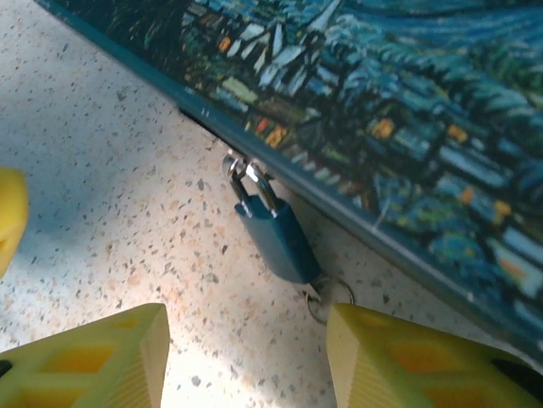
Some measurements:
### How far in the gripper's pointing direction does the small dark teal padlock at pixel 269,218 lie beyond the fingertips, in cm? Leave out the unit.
2.6

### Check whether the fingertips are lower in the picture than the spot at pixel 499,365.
no

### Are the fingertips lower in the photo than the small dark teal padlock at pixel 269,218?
yes

